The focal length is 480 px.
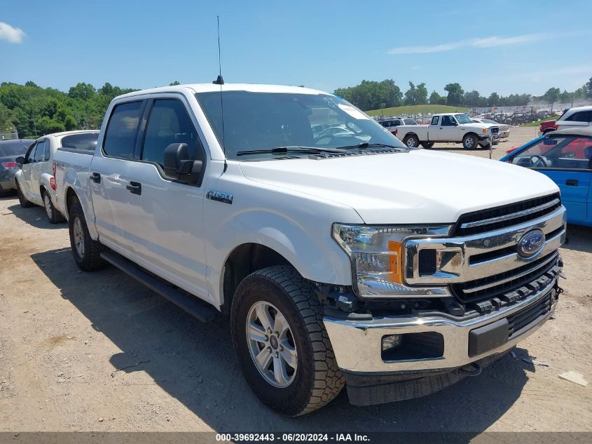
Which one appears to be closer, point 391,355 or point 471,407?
point 391,355

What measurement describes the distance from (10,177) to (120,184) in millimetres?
11073

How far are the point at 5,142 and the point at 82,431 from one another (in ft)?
46.0

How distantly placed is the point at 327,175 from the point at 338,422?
4.96ft

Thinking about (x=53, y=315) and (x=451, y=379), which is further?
(x=53, y=315)

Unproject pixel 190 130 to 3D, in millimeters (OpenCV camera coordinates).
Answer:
(-820, -706, 3740)

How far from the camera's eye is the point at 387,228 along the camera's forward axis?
2420 mm

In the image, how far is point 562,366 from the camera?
355cm

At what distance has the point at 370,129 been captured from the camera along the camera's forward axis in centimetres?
430

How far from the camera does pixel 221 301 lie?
3436 millimetres

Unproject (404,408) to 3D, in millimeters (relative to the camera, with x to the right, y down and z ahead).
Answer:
(704, 1207, 3125)

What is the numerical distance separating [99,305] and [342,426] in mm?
3227

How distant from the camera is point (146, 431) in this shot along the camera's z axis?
2975 mm

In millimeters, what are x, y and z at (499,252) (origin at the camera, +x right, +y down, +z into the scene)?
(1107, 164, 2629)

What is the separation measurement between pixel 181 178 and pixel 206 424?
1.67 meters

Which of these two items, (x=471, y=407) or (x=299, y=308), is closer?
(x=299, y=308)

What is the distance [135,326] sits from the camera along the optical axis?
4.52 meters

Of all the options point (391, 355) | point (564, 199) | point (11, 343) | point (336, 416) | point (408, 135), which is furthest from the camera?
point (408, 135)

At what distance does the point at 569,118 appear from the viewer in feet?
55.1

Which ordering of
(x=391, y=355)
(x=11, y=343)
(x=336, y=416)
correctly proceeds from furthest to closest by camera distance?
(x=11, y=343)
(x=336, y=416)
(x=391, y=355)

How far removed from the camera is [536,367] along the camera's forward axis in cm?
355

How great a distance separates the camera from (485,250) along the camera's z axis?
8.24 ft

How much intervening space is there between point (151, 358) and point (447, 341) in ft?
8.10
